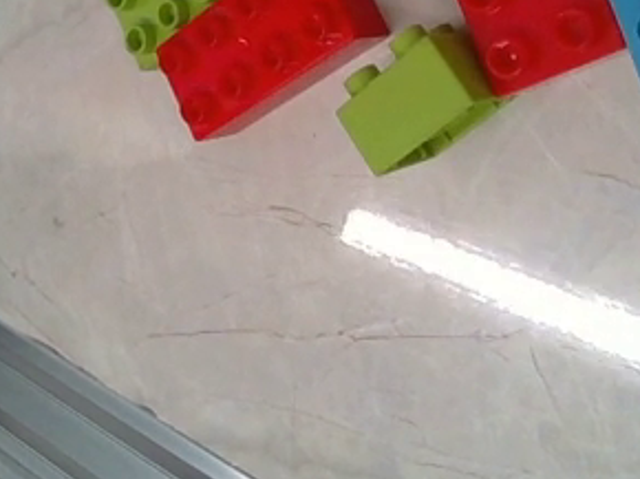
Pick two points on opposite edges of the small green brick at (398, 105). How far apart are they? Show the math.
Actual span ≈ 3.6 cm
Endpoints: (351, 137), (478, 53)
Span in pixels = √((478 − 351)² + (137 − 53)²) = 152 px
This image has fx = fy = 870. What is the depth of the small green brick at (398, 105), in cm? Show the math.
Depth = focal length × actual span / span in pixels = 870 × 3.6 / 152 = 20.6 cm
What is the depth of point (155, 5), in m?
0.272
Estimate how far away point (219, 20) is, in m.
0.246
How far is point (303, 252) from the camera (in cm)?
26.2
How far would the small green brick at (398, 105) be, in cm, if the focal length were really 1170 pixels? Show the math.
Depth = focal length × actual span / span in pixels = 1170 × 3.6 / 152 = 27.7 cm
